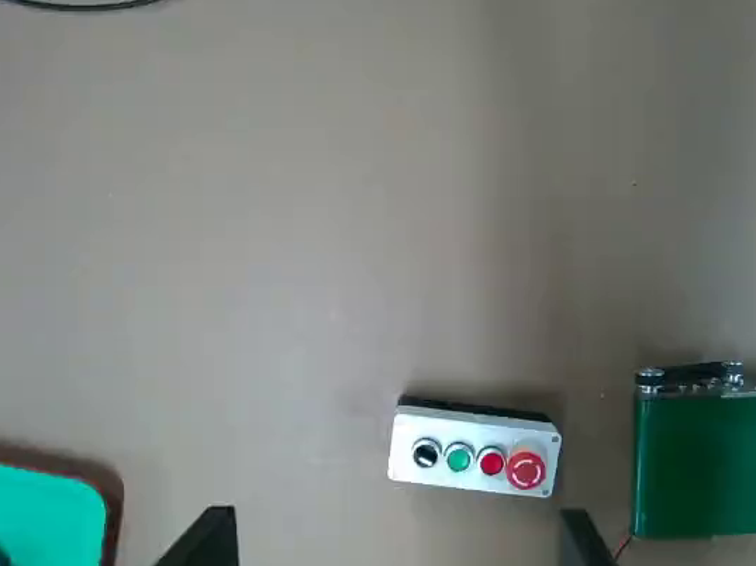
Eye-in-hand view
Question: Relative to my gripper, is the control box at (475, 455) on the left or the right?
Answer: right

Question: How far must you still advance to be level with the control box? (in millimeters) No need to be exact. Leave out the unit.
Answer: 380

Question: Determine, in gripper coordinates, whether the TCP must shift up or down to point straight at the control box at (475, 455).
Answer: down

